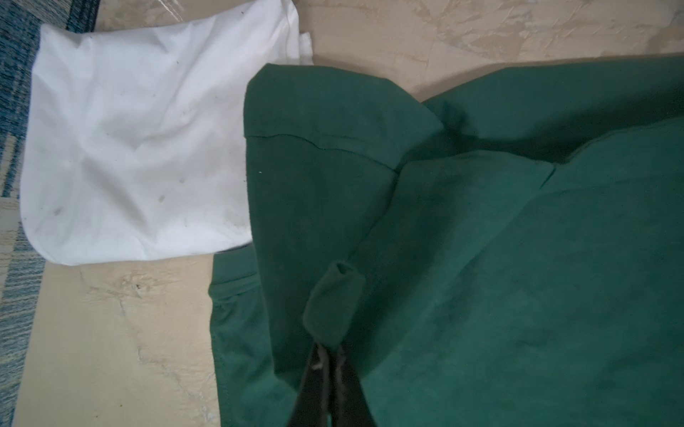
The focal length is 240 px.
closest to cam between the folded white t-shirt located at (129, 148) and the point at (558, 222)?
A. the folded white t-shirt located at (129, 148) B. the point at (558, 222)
B
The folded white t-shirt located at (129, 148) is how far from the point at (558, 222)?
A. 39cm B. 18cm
A
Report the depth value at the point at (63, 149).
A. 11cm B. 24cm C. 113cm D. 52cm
B
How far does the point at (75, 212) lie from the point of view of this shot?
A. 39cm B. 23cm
B
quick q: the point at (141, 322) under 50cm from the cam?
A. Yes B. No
A
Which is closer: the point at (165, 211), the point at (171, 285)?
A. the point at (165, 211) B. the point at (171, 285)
A
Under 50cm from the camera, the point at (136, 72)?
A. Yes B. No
A
